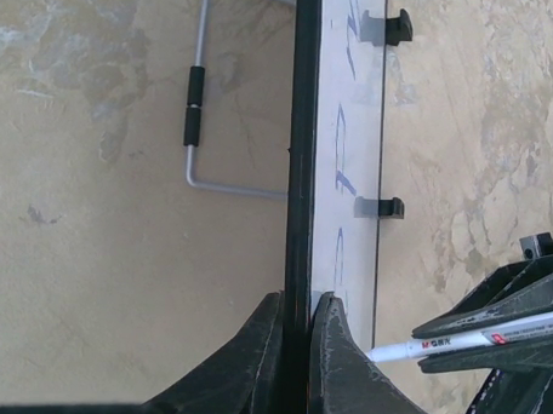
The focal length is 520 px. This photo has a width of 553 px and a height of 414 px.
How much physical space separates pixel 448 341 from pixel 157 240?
0.199m

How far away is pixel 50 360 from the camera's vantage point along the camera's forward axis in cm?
32.4

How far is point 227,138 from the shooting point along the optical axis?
379 millimetres

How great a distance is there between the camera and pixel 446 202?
18.10 inches

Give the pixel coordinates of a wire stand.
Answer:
(195,87)

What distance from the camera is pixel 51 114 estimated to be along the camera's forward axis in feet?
1.095

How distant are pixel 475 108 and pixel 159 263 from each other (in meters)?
0.324

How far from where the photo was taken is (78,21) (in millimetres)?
344

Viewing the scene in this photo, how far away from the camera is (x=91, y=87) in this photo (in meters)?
0.344

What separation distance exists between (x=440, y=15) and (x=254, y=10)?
0.187 m

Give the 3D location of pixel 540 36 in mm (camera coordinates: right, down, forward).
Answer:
(279, -180, 527)

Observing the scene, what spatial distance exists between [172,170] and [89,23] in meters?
0.105

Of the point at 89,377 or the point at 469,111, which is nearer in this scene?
the point at 89,377

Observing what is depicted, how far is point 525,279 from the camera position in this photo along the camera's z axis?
0.852 ft

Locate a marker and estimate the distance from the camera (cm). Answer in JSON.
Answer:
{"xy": [497, 335], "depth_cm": 23.6}

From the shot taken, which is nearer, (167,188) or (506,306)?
(506,306)

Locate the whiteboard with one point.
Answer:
[348, 203]

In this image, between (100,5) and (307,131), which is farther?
(100,5)

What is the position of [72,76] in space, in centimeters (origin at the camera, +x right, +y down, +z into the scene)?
(-12.6, -8.1, 34.0)

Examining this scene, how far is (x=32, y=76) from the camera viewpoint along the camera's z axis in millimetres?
331
